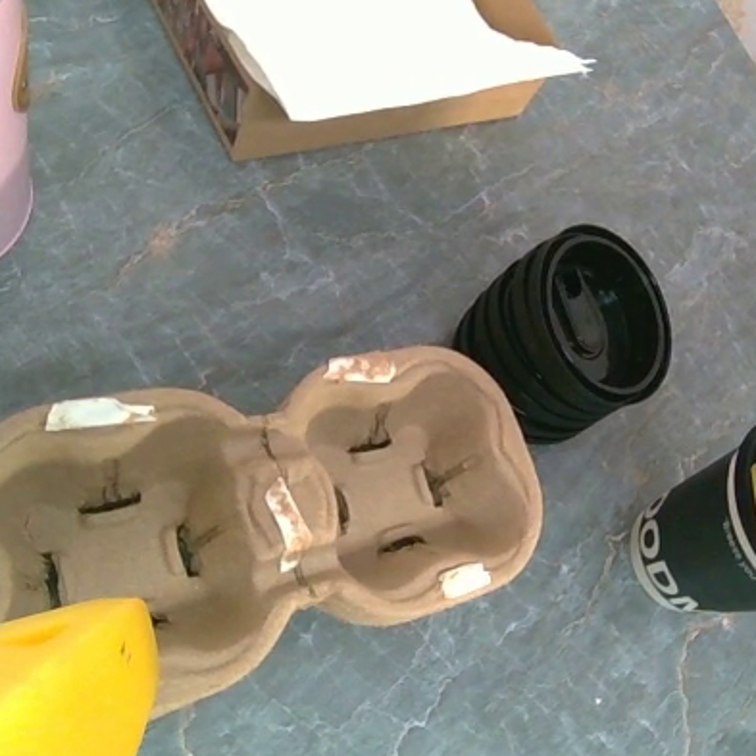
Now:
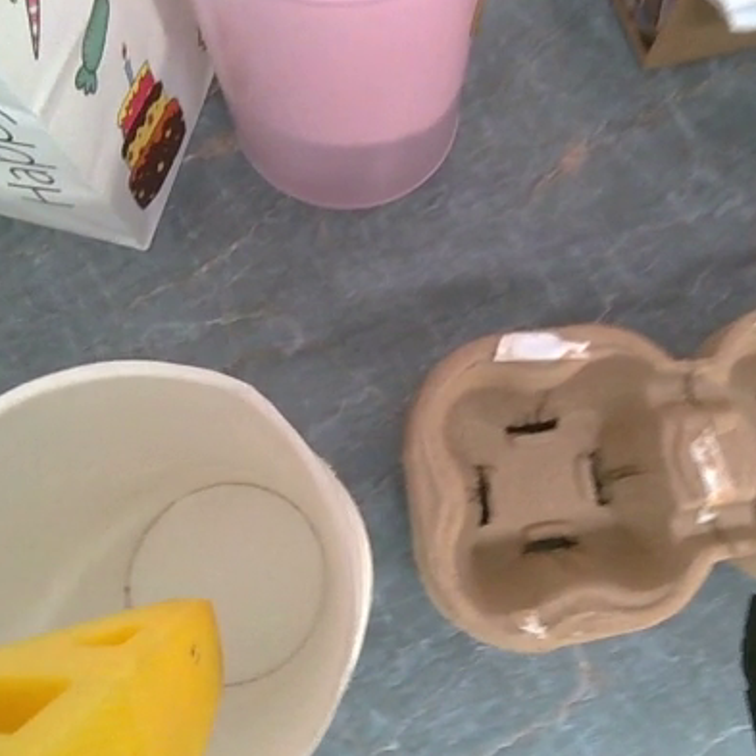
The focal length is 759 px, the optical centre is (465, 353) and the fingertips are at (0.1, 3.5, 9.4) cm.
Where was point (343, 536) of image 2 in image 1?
out of view
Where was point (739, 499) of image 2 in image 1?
[317, 542]
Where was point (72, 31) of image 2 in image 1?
out of view
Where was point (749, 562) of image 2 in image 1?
[331, 603]
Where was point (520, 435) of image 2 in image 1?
[96, 514]
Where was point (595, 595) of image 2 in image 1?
[166, 663]
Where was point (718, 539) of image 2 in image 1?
[299, 585]
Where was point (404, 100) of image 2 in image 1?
out of view
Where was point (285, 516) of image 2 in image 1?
out of view
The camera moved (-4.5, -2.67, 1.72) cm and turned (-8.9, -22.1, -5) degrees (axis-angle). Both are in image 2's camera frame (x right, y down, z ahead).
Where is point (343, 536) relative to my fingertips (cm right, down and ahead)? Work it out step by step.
Match in image 1: out of view, so can't triangulate
Depth by eye ≈ 15.8 cm
Right of the camera = (x − centre x) × depth / focal length = (343 − 465) × 15.8 / 759 = -2.5 cm
Down from the camera = (y − centre y) × depth / focal length = (536 − 353) × 15.8 / 759 = 3.8 cm
From the fingertips = (right, down, depth) − fingertips = (-2.5, 3.8, 15.8) − (0.1, 3.5, 9.4) = (-2.6, 0.3, 6.4) cm
Between the fingers? no
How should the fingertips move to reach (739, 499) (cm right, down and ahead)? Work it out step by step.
Match in image 1: (317, 542)
Lens distortion: small
With the camera's turn undone = (317, 542) rotated by (8.9, 22.1, 5) degrees = (603, 419)
Shift in x = 603 − 739 = -136 px
Pixels from centre = 603 − 465 = 138 px
Depth = (focal length × move right − pixels from centre × move ahead) / shift = (759 × (-4.5) − 138 × 1.72) / (-136) = (-3415.5 − 237.36) / (-136) = -3652.86 / (-136) = 26.9 cm
Right of the camera = (x − centre x) × depth / focal length = (739 − 465) × 26.9 / 759 = 9.7 cm
Down from the camera = (y − centre y) × depth / focal length = (499 − 353) × 26.9 / 759 = 5.2 cm
From the fingertips = (right, down, depth) − fingertips = (9.7, 5.2, 26.9) − (0.1, 3.5, 9.4) = (9.6, 1.7, 17.5) cm
Between the fingers? no
